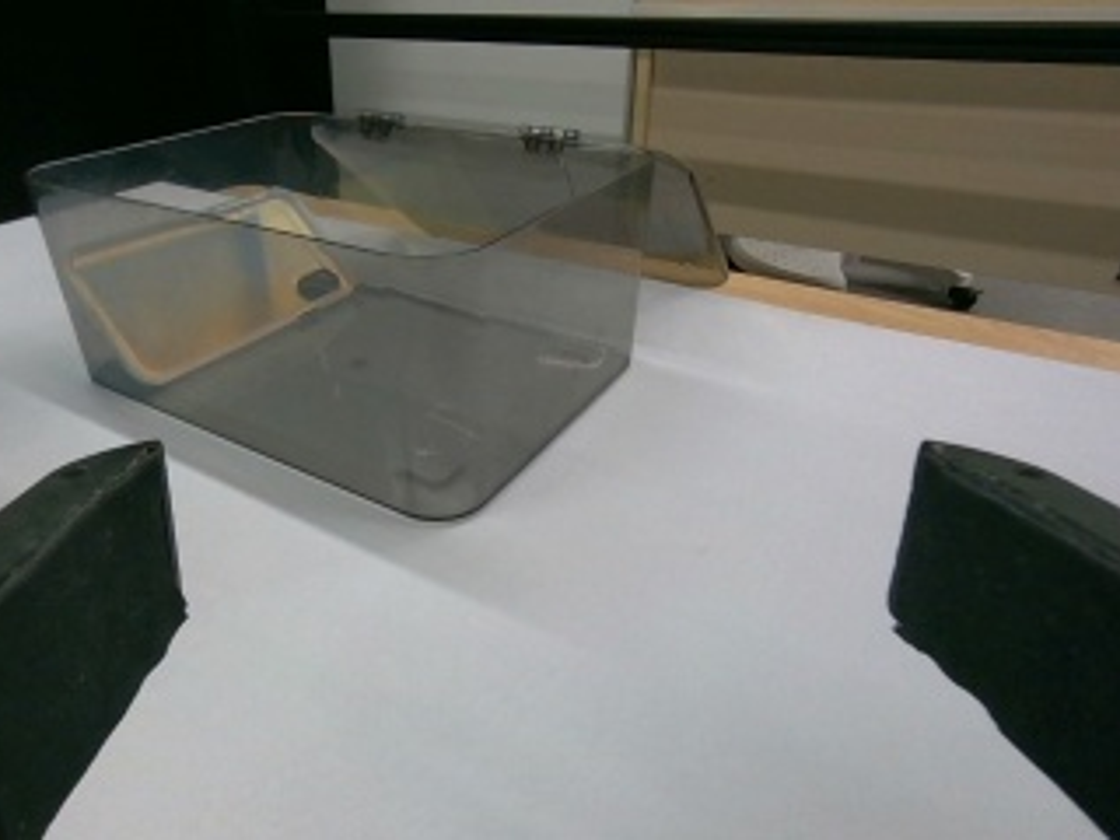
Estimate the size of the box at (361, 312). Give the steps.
Real size: about 25.1 cm
Edge pixels: (62, 287), (630, 336)
Apparent size = sqrt((630 - 62)^2 + (336 - 287)^2) = 570 px
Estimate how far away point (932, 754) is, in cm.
18.8
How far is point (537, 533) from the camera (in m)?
0.264
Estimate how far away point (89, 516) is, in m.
0.074
